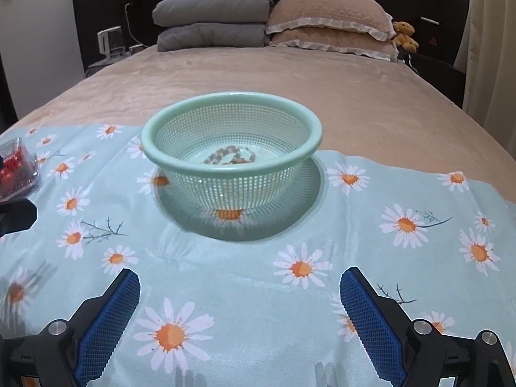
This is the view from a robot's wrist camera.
Query: What's the camera's distance to the daisy-print cloth? Report lengths in centimetres.
Result: 16.9 centimetres
Query: What's the camera's distance to the mint green perforated basket? Report lengths in centimetres.
Result: 39.1 centimetres
Query: To pick up the mint green perforated basket, how wide is it across? Report lengths in centimetres.
Result: 17.1 centimetres
